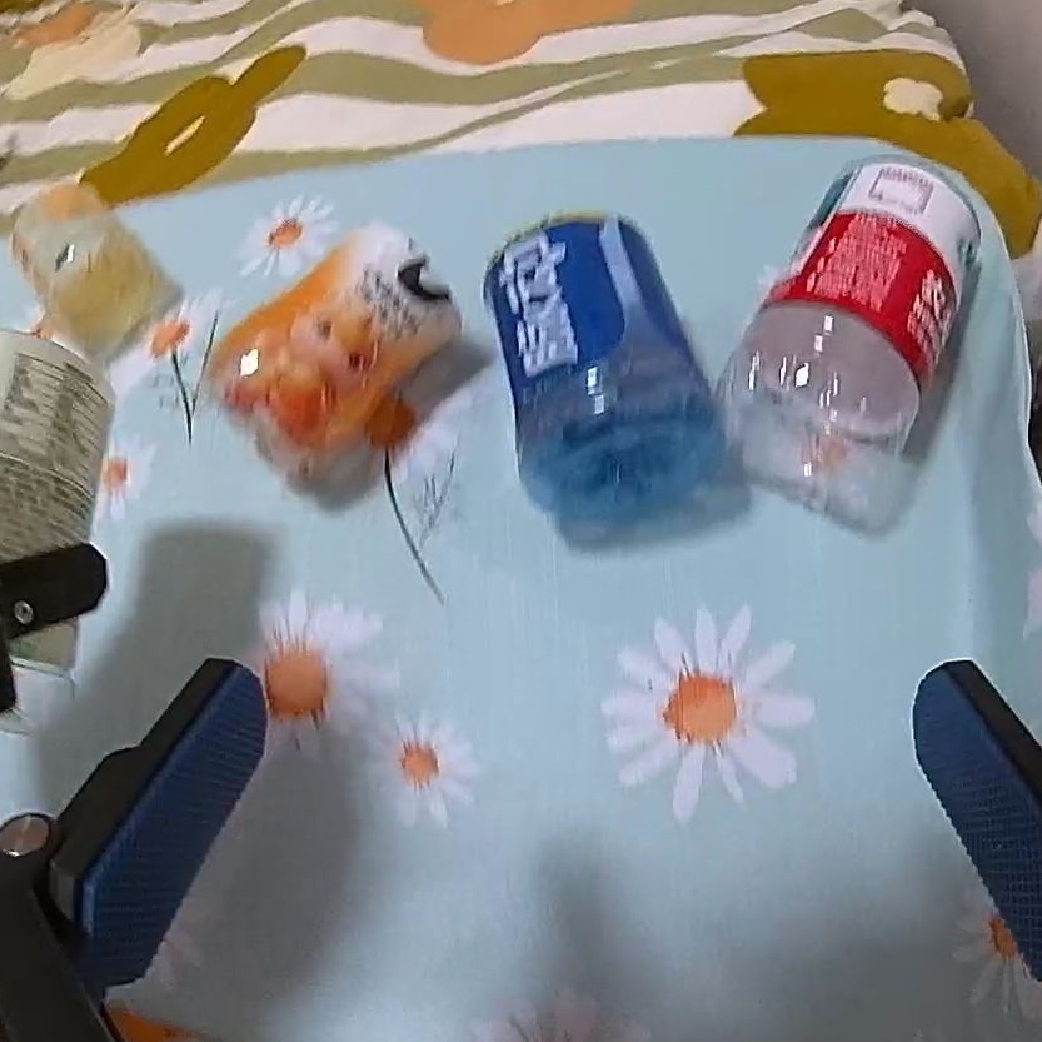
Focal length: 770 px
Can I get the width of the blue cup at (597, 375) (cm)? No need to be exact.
6 centimetres
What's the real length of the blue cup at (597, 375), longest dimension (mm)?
111 millimetres
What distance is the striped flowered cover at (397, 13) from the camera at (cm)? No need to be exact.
74 centimetres
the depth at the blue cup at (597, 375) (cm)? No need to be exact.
22 centimetres
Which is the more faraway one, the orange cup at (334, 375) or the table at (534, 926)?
the orange cup
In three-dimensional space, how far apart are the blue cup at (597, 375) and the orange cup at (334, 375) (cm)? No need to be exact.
9 centimetres
